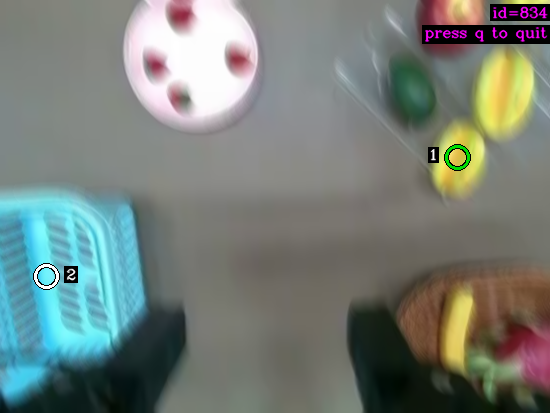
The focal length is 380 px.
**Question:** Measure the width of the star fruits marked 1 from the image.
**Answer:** Around 3.0 inches

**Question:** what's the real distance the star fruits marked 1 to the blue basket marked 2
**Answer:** Around 26.7 inches

